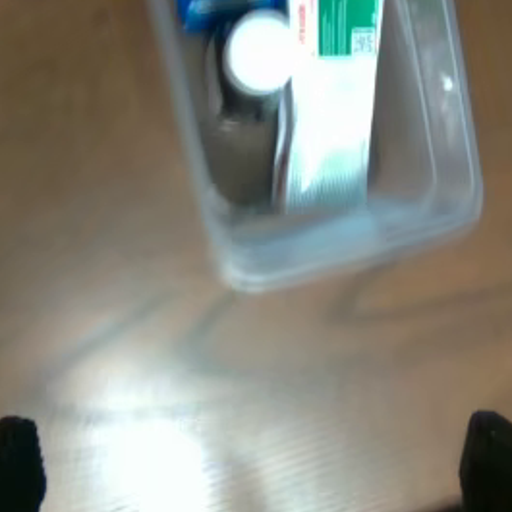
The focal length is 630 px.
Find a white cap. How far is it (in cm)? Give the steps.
Position in the image: (259, 51)
Endpoints: (259, 10), (259, 95)
Size in pixels = 95 - 10 = 85 px
True size ≈ 3.4 cm
Distance from the camera = focal length × true size / size in pixels = 630 × 3.4 / 85 = 25.2 cm
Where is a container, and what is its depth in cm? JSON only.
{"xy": [273, 250], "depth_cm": 31.3}
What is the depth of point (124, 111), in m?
0.361
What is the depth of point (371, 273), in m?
0.395
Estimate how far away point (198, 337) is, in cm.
38.3
